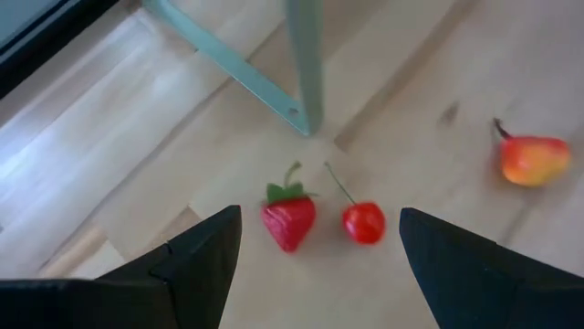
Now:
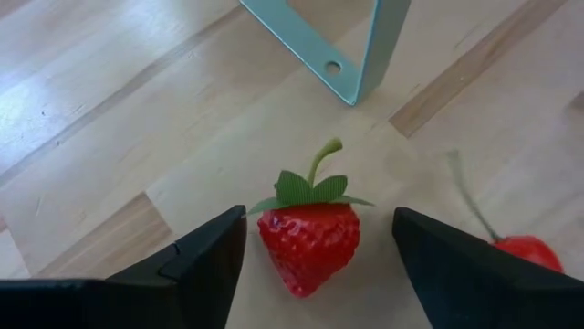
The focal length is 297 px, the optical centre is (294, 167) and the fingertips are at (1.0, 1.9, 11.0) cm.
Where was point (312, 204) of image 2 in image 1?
[286, 199]
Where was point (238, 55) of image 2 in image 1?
[234, 111]
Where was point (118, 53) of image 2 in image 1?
[155, 117]
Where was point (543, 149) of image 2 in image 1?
[424, 148]
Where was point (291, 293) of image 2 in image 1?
[283, 251]
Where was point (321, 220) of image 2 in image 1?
[292, 207]
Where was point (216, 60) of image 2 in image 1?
[220, 116]
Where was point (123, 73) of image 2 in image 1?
[161, 131]
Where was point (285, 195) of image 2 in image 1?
[271, 196]
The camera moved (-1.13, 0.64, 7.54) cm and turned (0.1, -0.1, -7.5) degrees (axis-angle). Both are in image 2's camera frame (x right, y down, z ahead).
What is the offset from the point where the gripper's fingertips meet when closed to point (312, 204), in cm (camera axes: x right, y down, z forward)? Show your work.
Same point in image 1: (286, 199)
Lens distortion: small
With the camera's turn undone = (286, 199) rotated by (-0.1, 0.1, 7.5) degrees = (282, 198)
Disparity in x = 282 − 312 = -30 px
Pixels from centre = 282 − 294 = -12 px
Depth = (focal length × move right − pixels from centre × move ahead) ÷ disparity = (297 × (-1.13) − (-12) × 7.54) ÷ (-30) = (-335.61 − (-90.48)) ÷ (-30) = -245.13 ÷ (-30) = 8.2 cm
Right of the camera = (x − centre x) × depth ÷ focal length = (312 − 294) × 8.2 ÷ 297 = 0.5 cm
Down from the camera = (y − centre y) × depth ÷ focal length = (204 − 167) × 8.2 ÷ 297 = 1.0 cm
From the fingertips = (right, down, depth) − fingertips = (0.5, 1.0, 8.2) − (1.0, 1.9, 11.0) = (-0.5, -0.9, -2.8) cm
Between the fingers? maybe
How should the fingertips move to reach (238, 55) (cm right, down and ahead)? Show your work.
Same point in image 1: (234, 111)
Lens distortion: small
With the camera's turn undone = (234, 111) rotated by (-0.1, 0.1, 7.5) degrees = (242, 104)
Disparity in y = 104 − 55 = 49 px
Pixels from centre = 104 − 167 = -63 px
Depth = (focal length × move down − pixels from centre × move ahead) ÷ disparity = (297 × 0.64 − (-63) × 7.54) ÷ 49 = (190.08 − (-475.02)) ÷ 49 = 665.1 ÷ 49 = 13.6 cm
Right of the camera = (x − centre x) × depth ÷ focal length = (238 − 294) × 13.6 ÷ 297 = -2.6 cm
Down from the camera = (y − centre y) × depth ÷ focal length = (55 − 167) × 13.6 ÷ 297 = -5.1 cm
From the fingertips = (right, down, depth) − fingertips = (-2.6, -5.1, 13.6) − (1.0, 1.9, 11.0) = (-3.6, -7.0, 2.6) cm
Between the fingers? no
